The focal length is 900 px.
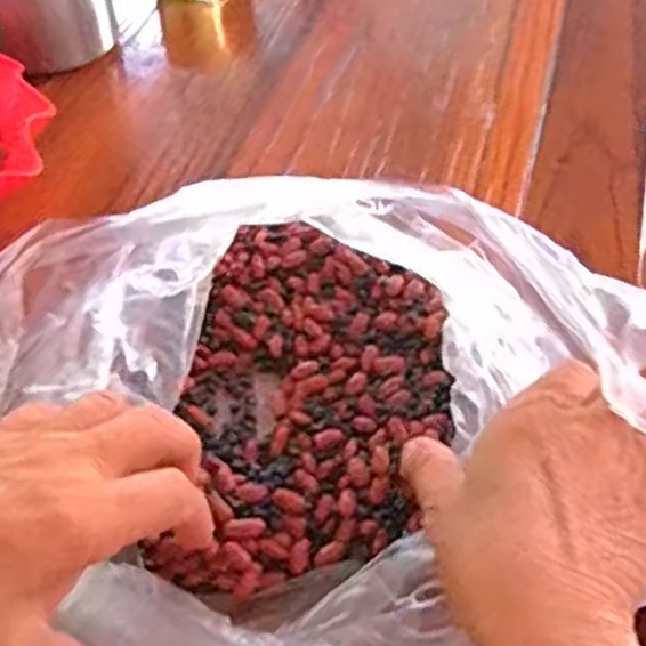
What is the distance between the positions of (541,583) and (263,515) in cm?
13.8

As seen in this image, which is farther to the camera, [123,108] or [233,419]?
[123,108]

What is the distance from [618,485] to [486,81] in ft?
1.181

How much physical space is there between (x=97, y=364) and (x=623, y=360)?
0.231m

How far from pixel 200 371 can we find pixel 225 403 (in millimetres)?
21

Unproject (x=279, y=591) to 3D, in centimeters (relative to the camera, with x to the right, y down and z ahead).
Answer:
(-1.7, 10.6, 36.3)

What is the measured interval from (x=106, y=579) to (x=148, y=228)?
0.153 m

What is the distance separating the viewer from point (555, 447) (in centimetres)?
30.7

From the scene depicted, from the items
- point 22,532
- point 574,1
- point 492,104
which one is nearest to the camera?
point 22,532

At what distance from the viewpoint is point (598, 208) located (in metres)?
0.512

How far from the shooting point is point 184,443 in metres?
0.350

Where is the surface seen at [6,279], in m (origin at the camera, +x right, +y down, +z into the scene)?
(-0.134, -0.019, 0.392)

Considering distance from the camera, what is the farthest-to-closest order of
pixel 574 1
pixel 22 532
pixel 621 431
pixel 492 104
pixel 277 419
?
pixel 574 1, pixel 492 104, pixel 277 419, pixel 621 431, pixel 22 532

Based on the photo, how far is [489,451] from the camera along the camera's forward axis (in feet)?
1.025

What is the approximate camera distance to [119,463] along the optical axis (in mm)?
327

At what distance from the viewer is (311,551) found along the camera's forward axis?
14.66 inches

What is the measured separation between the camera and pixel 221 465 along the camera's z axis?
1.292ft

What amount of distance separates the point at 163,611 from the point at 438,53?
432 millimetres

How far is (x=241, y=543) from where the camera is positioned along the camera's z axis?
0.369 m

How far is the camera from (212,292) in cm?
45.9

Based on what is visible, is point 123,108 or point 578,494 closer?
point 578,494

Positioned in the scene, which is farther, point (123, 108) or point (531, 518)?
point (123, 108)

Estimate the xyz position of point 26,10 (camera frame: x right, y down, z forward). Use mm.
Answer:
(-185, -196, 570)
